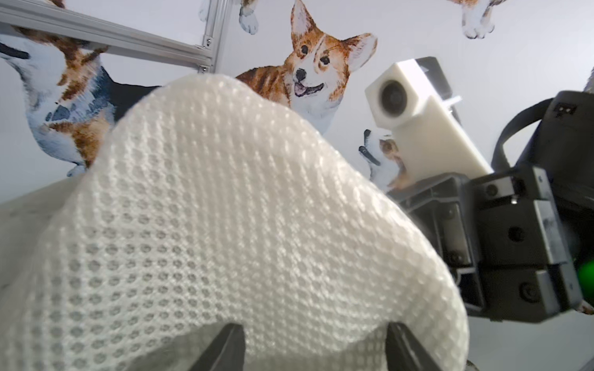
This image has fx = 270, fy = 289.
- For this image, determine the depth of the surface at [229, 360].
Options: 1.8 centimeters | 7.5 centimeters | 0.9 centimeters | 3.7 centimeters
- 7.5 centimeters
- What's the as-the-crow-flies distance from the surface at [42, 68] to the surface at [78, 4]?
Options: 6.4 centimeters | 10.4 centimeters
- 10.4 centimeters
- closer to camera: the surface at [481, 112] or the surface at [42, 68]?
Options: the surface at [42, 68] | the surface at [481, 112]
- the surface at [42, 68]
- Distance of the surface at [326, 167] from the lens?
Options: 8.0 centimeters | 1.8 centimeters | 3.8 centimeters | 0.9 centimeters
- 8.0 centimeters
- Does the surface at [161, 33] or the surface at [78, 4] sit farther from the camera?
Options: the surface at [161, 33] | the surface at [78, 4]
- the surface at [161, 33]
